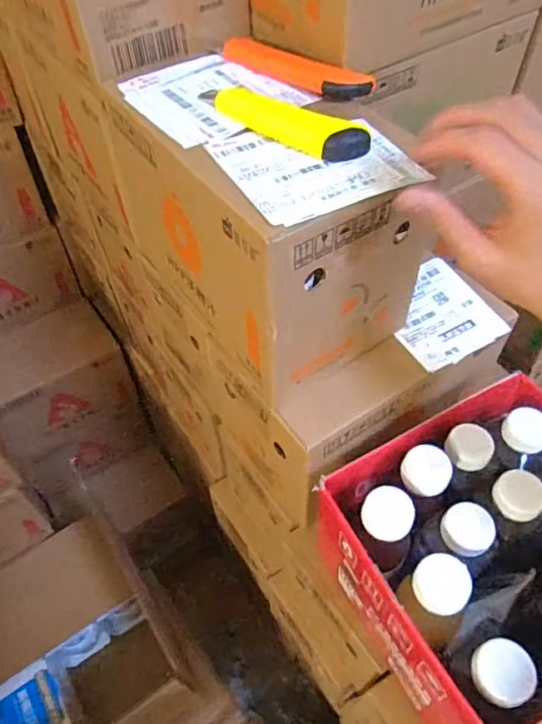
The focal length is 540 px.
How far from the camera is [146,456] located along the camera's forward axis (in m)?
1.209

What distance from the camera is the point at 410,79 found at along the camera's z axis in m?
0.513

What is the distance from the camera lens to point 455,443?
18.87 inches

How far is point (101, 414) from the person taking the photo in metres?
1.125

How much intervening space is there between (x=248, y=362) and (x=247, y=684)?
42.66 inches

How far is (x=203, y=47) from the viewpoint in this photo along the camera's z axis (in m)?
0.508

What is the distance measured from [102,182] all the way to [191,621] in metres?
1.033

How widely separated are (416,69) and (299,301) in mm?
283

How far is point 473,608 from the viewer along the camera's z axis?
48.2 centimetres

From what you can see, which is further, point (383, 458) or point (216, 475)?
point (216, 475)

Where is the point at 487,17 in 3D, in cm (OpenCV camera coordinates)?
(20.6, -32.8, 51.5)

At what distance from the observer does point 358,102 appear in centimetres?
44.9

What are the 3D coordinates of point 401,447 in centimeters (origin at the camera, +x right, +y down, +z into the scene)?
(11.5, 7.5, 47.4)

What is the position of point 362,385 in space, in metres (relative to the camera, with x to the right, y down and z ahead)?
(0.085, 0.022, 0.504)

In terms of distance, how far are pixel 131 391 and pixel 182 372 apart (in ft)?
1.478

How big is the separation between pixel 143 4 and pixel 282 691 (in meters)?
1.351

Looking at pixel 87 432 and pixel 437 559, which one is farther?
pixel 87 432

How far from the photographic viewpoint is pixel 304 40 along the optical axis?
477mm

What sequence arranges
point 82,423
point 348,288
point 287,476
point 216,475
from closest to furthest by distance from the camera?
point 348,288 < point 287,476 < point 216,475 < point 82,423

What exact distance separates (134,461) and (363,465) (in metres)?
0.830

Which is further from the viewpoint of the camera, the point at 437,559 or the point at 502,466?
the point at 502,466

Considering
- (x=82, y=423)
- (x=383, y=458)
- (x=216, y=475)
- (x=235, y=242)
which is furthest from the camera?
(x=82, y=423)

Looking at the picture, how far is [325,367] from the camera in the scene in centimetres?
48.9
